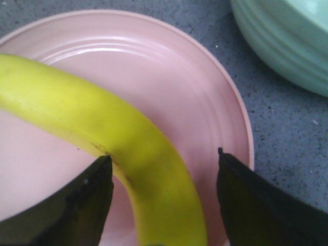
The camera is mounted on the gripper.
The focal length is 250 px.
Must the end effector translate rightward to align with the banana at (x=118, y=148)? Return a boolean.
False
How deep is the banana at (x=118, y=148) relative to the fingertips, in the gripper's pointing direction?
~0.021 metres
